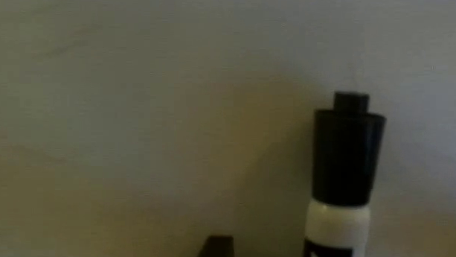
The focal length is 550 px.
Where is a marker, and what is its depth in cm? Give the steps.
Location: (347, 141)
Edges: (306, 230), (366, 238)
Apparent span = sqrt((366 - 306)**2 + (238 - 230)**2) = 61 px
Actual span ~ 1.6 cm
Depth = focal length * actual span / apparent span = 550 * 1.6 / 61 = 14.4 cm
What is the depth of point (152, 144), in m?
0.151
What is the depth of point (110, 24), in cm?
14.2
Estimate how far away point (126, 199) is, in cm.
15.4
